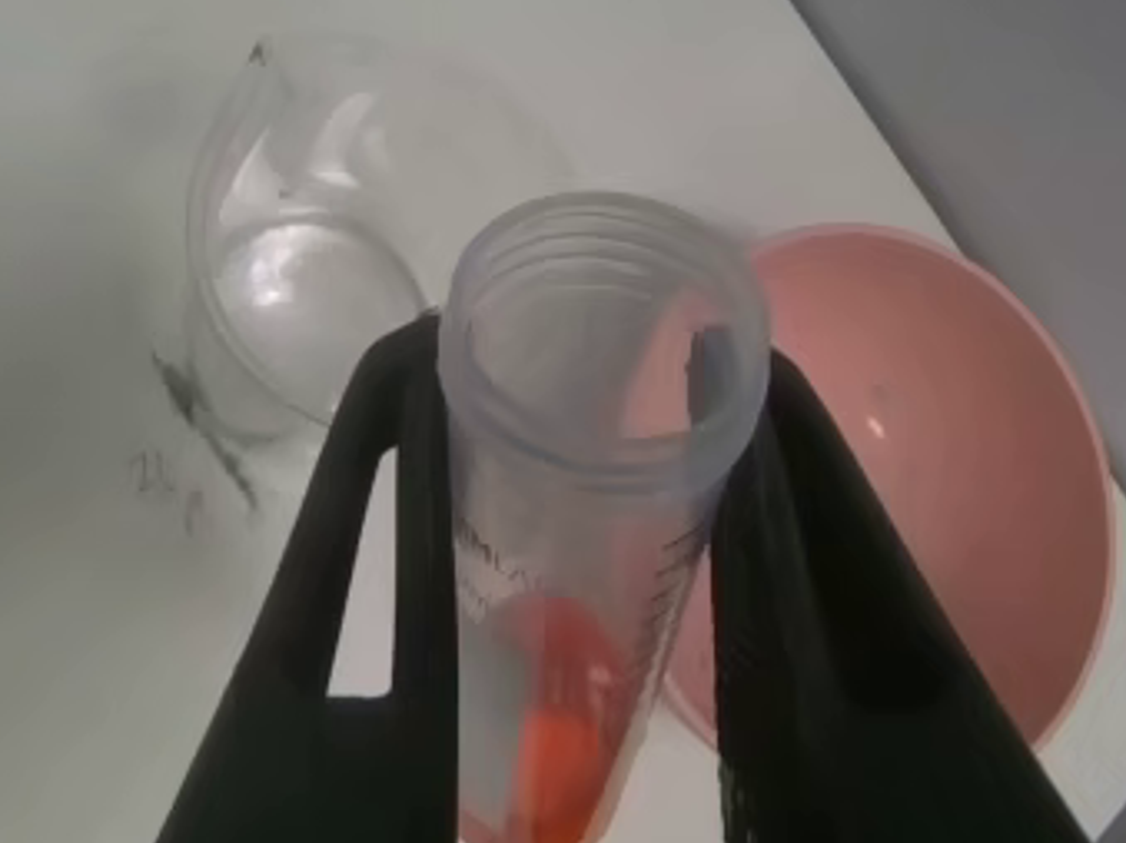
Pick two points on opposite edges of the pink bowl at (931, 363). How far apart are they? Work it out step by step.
Physical size ≈ 13.0 cm
Opposite edges: (840, 225), (1097, 636)
Size in pixels = √((1097 - 840)² + (636 - 225)²) = 485 px
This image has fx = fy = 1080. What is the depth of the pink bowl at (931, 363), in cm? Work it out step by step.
Distance from the camera = focal length · physical size / size in pixels = 1080 · 13.0 / 485 = 28.9 cm
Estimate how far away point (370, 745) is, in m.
0.077
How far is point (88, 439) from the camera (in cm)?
28.4
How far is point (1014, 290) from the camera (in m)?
0.376
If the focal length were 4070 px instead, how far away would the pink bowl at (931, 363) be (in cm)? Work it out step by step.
Distance from the camera = focal length · physical size / size in pixels = 4070 · 13.0 / 485 = 109.1 cm
